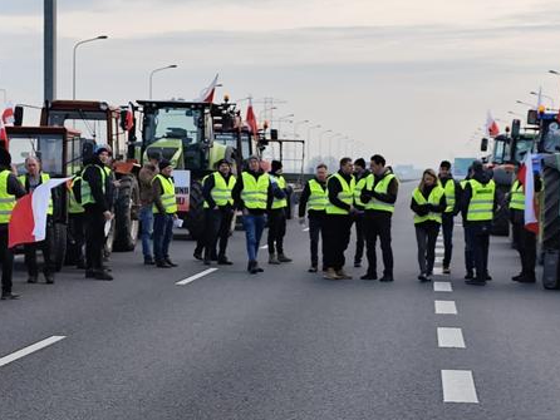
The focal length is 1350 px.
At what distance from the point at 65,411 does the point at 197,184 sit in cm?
2018

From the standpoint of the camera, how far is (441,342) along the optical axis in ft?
40.2

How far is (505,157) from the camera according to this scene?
109ft

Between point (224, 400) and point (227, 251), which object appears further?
point (227, 251)

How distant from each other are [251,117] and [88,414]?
2914 cm

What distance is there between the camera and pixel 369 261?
19.7 metres

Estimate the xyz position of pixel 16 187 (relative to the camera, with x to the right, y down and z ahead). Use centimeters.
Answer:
(-316, -27, 1606)

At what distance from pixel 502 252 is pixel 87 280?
35.3ft

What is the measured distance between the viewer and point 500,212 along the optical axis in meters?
30.7

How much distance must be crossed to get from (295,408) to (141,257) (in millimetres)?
15666

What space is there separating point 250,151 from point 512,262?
1313cm

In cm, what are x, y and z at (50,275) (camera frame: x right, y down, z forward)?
(-314, 90, 1835)

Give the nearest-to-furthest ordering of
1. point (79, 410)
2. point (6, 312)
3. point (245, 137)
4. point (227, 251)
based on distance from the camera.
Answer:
point (79, 410), point (6, 312), point (227, 251), point (245, 137)

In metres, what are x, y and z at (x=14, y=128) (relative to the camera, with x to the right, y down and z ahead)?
(-4.22, -1.30, 21.23)

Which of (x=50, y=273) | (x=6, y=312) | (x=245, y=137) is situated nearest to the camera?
(x=6, y=312)

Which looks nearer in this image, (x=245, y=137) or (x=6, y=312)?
(x=6, y=312)

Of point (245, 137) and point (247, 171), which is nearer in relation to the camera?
point (247, 171)

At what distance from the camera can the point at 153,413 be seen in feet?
27.5

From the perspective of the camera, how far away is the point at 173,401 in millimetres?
8831

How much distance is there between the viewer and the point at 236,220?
34295 millimetres

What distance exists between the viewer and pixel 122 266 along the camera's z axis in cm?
2181

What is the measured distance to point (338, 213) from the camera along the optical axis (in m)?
19.9

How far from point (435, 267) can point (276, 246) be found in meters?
2.89
